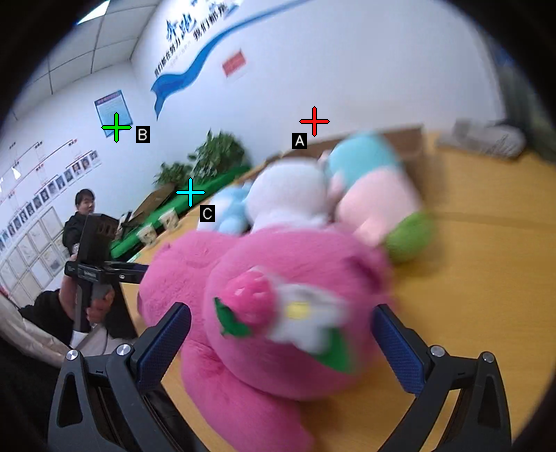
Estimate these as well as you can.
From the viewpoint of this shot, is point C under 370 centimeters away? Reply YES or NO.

YES.

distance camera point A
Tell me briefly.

About 107.9 centimeters.

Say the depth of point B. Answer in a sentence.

The camera is 172.3 centimeters from point B.

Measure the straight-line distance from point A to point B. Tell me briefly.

About 232.6 centimeters, straight-line.

